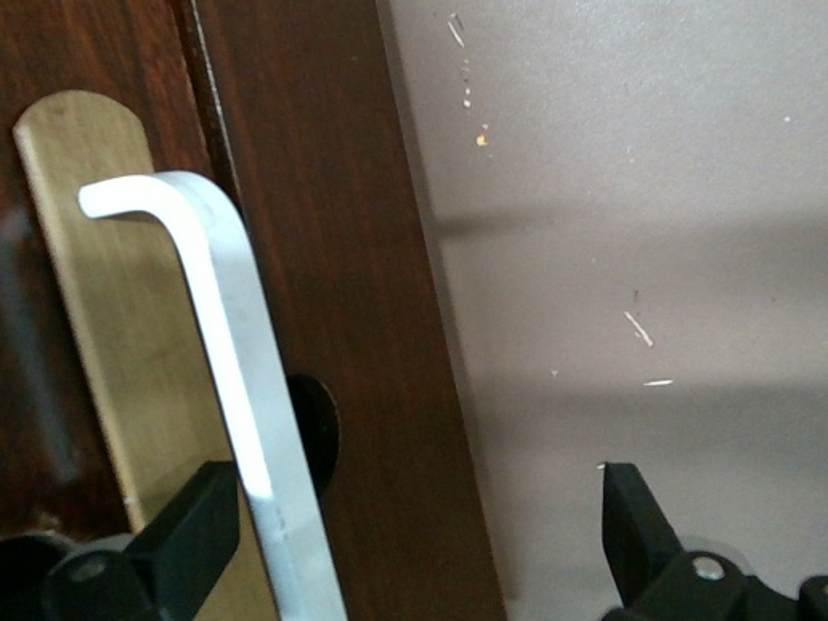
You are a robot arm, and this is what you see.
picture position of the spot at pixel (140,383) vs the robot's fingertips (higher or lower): higher
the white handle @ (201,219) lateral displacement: 41mm to the left
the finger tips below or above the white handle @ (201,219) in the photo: below
